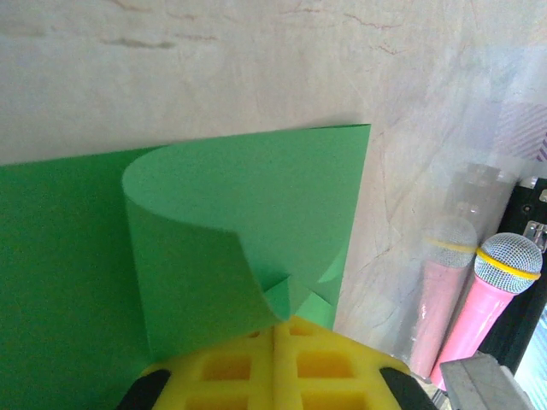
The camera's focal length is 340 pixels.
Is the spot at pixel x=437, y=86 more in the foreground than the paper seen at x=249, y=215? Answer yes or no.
no
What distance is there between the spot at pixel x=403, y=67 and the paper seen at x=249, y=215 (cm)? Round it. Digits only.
7
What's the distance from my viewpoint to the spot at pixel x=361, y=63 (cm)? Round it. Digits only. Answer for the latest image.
9
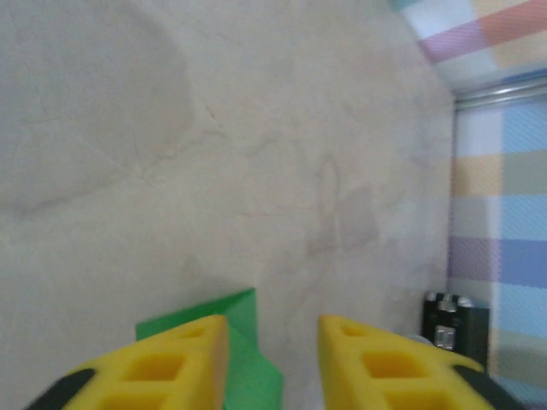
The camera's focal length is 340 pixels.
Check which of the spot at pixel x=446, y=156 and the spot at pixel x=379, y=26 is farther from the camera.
spot at pixel x=446, y=156
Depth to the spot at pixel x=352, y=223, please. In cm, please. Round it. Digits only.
37
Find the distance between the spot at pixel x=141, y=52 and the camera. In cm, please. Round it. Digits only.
19
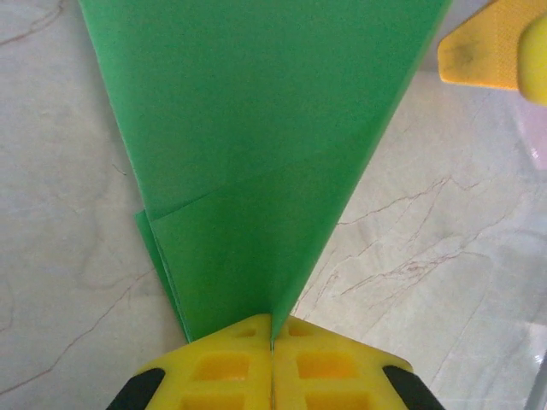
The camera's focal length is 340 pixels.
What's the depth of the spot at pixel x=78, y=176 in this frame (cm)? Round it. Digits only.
7
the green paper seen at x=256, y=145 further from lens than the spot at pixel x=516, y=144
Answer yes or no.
no
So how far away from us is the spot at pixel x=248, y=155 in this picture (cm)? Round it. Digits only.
9
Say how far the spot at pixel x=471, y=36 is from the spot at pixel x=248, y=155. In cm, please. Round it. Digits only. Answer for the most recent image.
10
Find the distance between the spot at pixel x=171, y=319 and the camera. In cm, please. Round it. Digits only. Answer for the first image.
7
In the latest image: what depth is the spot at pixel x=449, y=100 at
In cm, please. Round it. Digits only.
16
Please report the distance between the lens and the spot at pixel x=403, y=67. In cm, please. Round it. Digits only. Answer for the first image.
10
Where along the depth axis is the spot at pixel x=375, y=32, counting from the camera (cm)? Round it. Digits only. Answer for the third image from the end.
9
